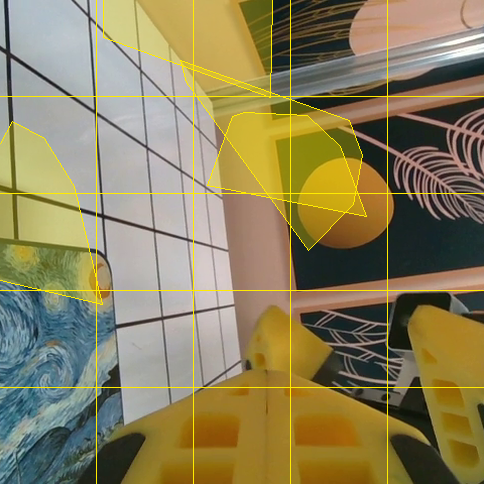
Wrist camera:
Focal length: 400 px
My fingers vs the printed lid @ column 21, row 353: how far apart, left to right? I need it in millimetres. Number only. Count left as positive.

+98

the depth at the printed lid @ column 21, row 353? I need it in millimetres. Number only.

159

